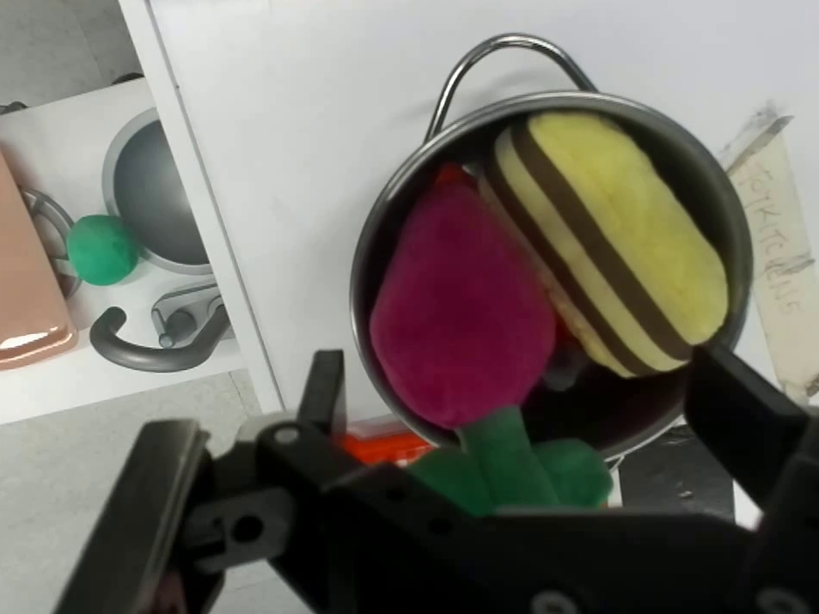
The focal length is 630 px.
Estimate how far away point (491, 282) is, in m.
0.169
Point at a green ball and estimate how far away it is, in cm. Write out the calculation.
Pixel: (102, 250)
Edges: (81, 218), (120, 280)
Size in pixels = √((120 - 81)² + (280 - 218)²) = 73 px
Actual size ≈ 6.6 cm
Depth = focal length × actual size / size in pixels = 630 × 6.6 / 73 = 57.0 cm
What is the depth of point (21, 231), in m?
0.596
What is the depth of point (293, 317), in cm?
25.1
